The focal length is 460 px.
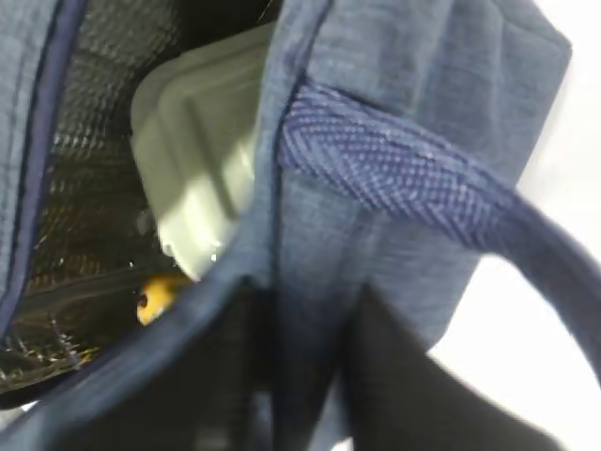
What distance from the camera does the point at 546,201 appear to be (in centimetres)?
22.0

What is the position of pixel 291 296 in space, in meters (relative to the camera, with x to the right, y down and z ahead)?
(-0.003, 0.021, 0.110)

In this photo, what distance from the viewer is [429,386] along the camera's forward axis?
0.233ft

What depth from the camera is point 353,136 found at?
0.359ft

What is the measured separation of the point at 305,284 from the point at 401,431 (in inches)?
1.90

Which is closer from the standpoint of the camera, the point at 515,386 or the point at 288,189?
the point at 288,189

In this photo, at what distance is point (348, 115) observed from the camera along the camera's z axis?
10.9cm

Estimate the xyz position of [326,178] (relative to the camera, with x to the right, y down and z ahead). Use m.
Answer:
(0.006, -0.007, 0.109)

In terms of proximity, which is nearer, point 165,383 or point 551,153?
point 165,383

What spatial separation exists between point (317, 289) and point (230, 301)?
0.87 inches

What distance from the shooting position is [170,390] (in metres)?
0.070

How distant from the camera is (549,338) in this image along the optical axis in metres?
0.219

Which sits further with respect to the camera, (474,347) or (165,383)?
(474,347)

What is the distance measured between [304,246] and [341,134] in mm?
28

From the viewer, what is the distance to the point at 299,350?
111 millimetres

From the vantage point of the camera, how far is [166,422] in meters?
0.062

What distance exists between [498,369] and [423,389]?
0.185 meters
